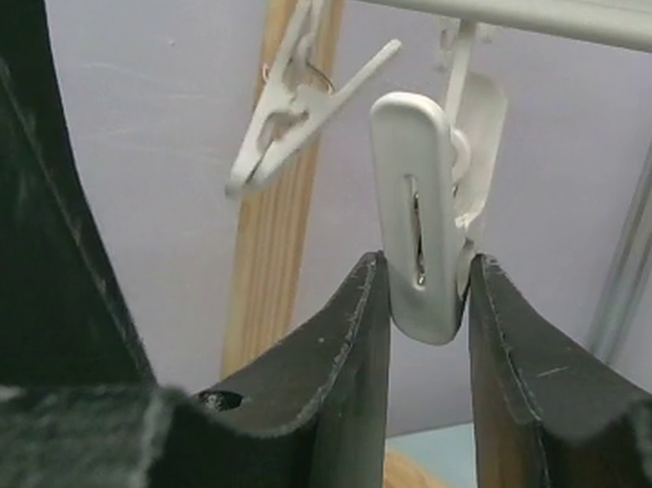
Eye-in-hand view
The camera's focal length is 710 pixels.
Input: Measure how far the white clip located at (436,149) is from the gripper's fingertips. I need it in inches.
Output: The white clip located at (436,149) is 1.4 in away.
